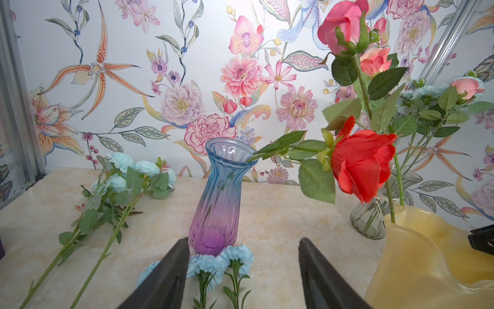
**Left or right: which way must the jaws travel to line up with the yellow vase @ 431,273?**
Going by the photo, right.

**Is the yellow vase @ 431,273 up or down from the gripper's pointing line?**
It's down.

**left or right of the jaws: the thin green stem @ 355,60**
The thin green stem @ 355,60? right.

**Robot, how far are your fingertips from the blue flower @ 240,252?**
I'd put it at 0.264 metres.

